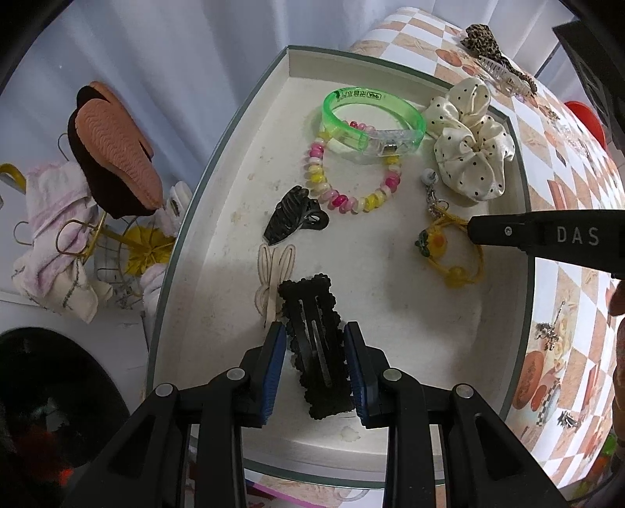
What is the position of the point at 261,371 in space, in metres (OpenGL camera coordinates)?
(-0.020, -0.038, -0.080)

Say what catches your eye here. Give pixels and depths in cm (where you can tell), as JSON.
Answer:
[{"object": "beige bunny clip", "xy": [271, 273], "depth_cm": 13.7}, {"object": "dotted cream scrunchie", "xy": [468, 156], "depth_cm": 13.1}, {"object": "cream tray", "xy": [219, 156], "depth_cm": 12.2}, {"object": "green bangle", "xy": [371, 121]}]

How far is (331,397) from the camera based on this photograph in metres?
0.118

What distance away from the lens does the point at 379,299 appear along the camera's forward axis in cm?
13.5

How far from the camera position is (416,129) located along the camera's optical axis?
137 millimetres

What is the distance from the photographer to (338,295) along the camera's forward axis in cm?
13.5

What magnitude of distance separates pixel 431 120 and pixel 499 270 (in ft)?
0.409

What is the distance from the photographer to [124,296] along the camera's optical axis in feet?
2.085

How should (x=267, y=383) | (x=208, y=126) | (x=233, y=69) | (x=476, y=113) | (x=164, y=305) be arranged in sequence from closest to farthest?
(x=267, y=383), (x=164, y=305), (x=476, y=113), (x=233, y=69), (x=208, y=126)

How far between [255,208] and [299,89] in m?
0.121

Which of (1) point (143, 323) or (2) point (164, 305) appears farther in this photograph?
(1) point (143, 323)

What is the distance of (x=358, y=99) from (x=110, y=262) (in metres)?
0.891

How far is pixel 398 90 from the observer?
0.535ft

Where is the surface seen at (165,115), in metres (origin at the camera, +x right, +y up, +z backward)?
(-0.280, 0.281, -0.319)

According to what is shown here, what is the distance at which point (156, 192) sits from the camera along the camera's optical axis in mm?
333

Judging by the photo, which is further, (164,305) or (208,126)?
(208,126)

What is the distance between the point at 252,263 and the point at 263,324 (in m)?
0.036

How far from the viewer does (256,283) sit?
13.7 centimetres
